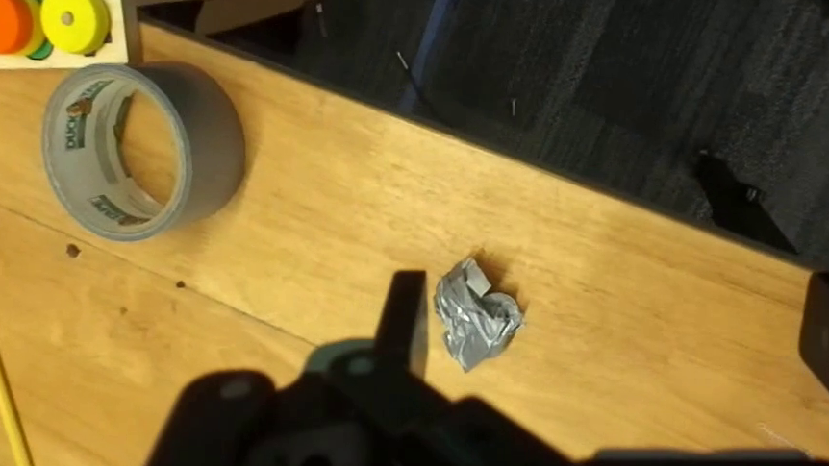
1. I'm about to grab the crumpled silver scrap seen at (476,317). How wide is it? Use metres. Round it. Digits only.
0.05
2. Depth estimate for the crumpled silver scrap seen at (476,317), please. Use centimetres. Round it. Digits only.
36
